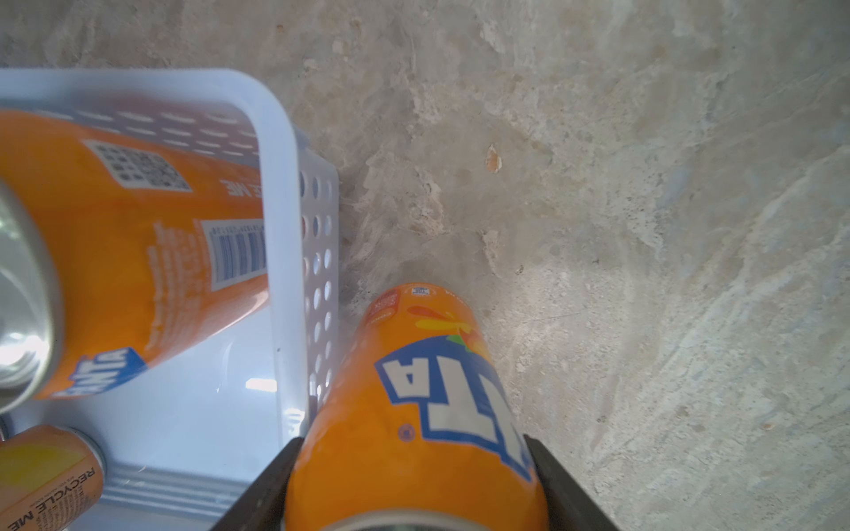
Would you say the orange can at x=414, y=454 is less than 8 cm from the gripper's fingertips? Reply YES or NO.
YES
